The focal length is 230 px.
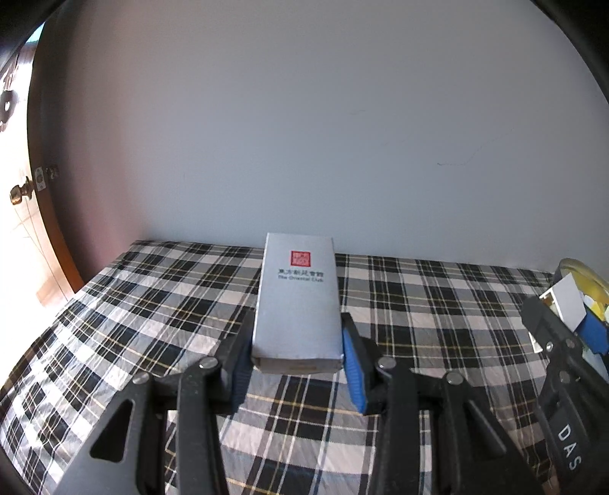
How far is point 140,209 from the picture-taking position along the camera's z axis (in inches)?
14.18

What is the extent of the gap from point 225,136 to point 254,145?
44 mm

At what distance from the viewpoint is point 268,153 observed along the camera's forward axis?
27.3 centimetres

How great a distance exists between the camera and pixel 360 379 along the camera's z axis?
71mm

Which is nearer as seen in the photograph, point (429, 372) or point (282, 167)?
point (429, 372)

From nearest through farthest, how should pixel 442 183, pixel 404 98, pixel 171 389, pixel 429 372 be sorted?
pixel 171 389
pixel 429 372
pixel 404 98
pixel 442 183

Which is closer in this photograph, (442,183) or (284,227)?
(442,183)

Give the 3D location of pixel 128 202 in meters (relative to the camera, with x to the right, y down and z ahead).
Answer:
(-0.330, -0.113, 0.358)

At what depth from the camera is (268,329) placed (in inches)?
3.81

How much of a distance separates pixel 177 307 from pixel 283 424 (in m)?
0.171

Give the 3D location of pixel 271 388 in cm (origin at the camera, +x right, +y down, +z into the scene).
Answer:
(-1.9, 9.5, 15.5)

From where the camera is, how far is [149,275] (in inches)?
11.25

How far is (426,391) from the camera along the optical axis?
2.47 inches

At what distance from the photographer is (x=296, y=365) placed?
9.2cm

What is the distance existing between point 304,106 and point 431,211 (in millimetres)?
207

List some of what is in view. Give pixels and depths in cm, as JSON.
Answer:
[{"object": "tall grey box", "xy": [297, 305], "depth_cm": 10.6}]

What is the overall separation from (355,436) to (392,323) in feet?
0.382

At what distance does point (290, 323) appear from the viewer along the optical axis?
10.0 centimetres
